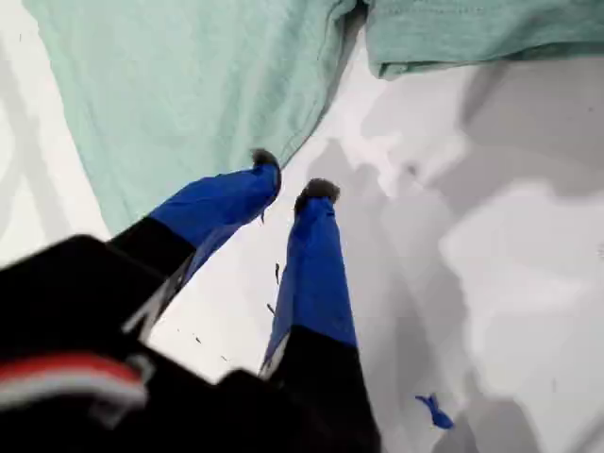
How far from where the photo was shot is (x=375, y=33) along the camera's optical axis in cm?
17.7

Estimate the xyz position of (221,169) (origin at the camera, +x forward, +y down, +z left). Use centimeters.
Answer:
(22.8, -2.9, 3.8)

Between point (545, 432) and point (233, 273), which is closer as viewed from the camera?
point (545, 432)

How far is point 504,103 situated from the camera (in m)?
0.160

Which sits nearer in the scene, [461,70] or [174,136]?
[461,70]

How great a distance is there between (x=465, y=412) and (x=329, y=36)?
0.509 feet

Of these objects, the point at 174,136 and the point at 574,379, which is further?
the point at 174,136

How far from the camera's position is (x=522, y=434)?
6.50 inches

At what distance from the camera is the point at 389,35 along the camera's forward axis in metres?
0.174

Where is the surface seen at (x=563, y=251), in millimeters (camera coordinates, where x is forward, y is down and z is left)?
(155, 8, -88)

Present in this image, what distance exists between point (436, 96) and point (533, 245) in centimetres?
6.3

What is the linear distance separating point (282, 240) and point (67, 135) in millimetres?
174

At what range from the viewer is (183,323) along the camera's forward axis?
247 mm

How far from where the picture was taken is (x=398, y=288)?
0.181 m

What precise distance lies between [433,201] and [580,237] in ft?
0.158

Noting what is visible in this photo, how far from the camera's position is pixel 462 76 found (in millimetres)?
165

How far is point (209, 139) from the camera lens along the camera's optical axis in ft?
0.765

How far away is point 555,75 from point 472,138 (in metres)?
0.031

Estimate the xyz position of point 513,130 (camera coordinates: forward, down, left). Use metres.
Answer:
(0.159, -0.033, -0.073)

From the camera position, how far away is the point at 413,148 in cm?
17.5

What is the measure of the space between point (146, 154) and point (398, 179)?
14.9 cm
